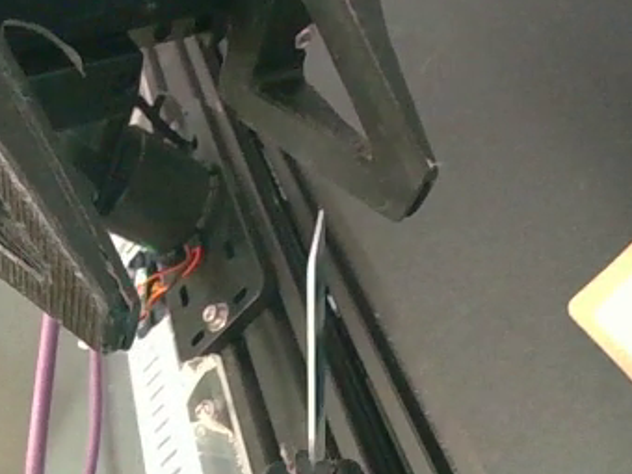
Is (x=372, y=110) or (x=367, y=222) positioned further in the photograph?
(x=367, y=222)

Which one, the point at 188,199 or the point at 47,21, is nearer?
the point at 47,21

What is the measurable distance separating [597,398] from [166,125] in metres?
0.350

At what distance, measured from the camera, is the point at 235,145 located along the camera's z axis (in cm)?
45.0

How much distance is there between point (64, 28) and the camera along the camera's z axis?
16.5cm

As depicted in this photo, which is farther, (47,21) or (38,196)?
(47,21)

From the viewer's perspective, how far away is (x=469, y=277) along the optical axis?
0.973ft

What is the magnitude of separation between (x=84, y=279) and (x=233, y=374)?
0.886 ft

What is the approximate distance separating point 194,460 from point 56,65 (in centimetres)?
25.2

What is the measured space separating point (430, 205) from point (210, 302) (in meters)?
0.136

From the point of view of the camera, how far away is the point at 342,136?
0.168m

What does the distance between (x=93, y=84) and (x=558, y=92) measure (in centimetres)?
20.1

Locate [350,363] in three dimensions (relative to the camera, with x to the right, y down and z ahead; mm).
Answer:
(15, 56, 324)

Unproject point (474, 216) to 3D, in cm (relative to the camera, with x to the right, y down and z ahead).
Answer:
(6.6, -0.9, 30.7)

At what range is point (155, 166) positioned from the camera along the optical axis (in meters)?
0.396

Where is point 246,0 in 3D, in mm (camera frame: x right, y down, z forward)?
(-17, -57, 177)

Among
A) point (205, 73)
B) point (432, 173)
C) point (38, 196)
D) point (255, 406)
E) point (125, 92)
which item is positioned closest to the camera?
point (38, 196)

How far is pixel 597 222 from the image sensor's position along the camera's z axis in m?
0.267

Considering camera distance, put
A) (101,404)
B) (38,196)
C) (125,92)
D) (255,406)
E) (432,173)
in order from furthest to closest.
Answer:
(101,404) > (255,406) > (125,92) > (432,173) > (38,196)

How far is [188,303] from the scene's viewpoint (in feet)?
1.360

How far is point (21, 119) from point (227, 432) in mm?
265

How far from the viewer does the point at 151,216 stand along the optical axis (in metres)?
0.403

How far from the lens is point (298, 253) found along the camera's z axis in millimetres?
381
